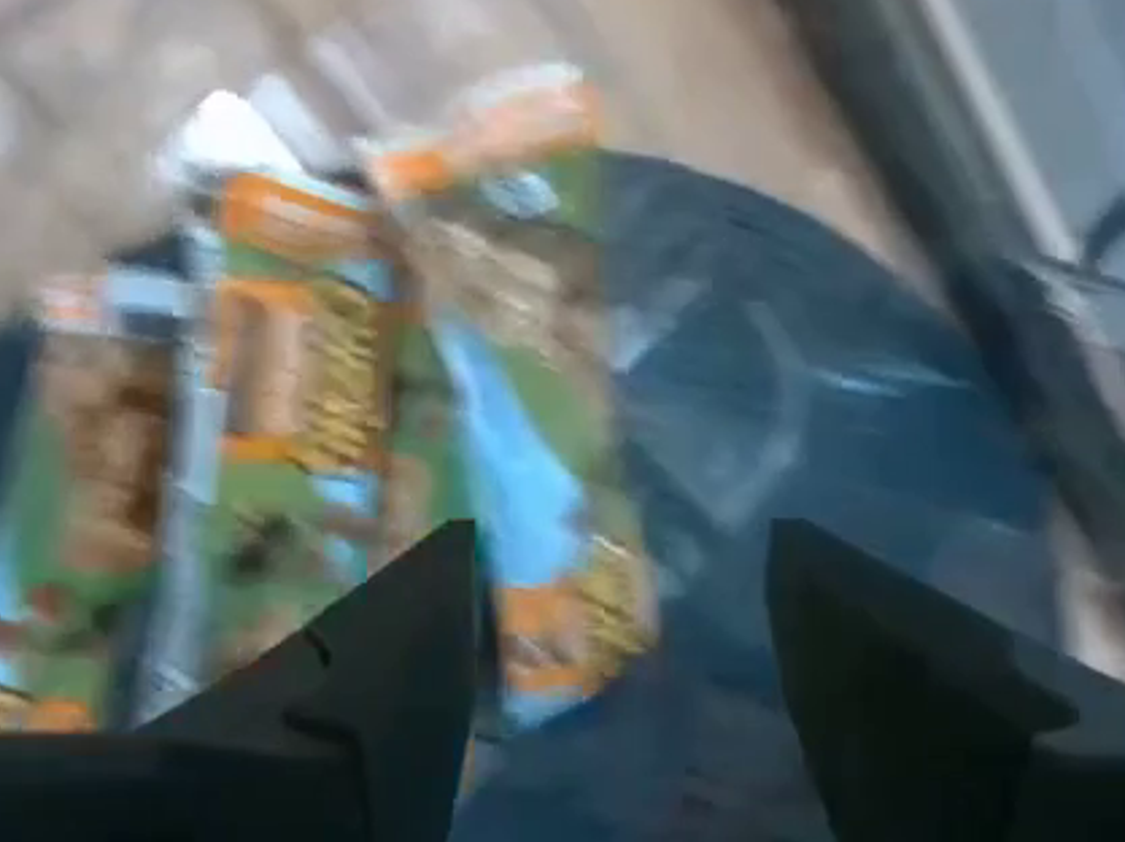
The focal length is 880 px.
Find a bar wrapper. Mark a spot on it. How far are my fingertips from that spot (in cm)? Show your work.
Where the fingertips would meet: at (626, 557), depth ≈ 10.9 cm
Bar wrapper: at (33, 651), depth ≈ 14.6 cm
Forward = object depth - fingertip depth = 14.6 - 10.9 = 3.7 cm
Right of the fingertips ≈ -9.6 cm
Down from the fingertips ≈ 2.2 cm
Distance = sqrt(forward^2 + right^2 + down^2) = sqrt(3.7^2 + (-9.6)^2 + 2.2^2) = 10.5 cm
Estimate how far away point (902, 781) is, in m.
0.07
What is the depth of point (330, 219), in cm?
15.2
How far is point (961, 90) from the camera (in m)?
0.22
